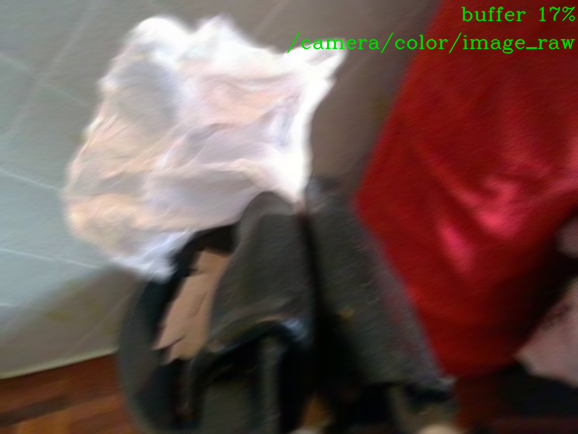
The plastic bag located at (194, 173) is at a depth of 0.105 meters.
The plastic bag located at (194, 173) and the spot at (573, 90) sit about 0.240 meters from each other.
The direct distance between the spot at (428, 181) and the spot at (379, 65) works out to 0.139 meters.
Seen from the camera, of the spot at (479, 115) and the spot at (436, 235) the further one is the spot at (436, 235).
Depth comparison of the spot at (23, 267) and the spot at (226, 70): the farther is the spot at (23, 267).
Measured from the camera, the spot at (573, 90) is 0.221 meters away.
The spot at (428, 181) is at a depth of 0.321 meters.
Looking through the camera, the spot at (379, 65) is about 0.375 meters away.
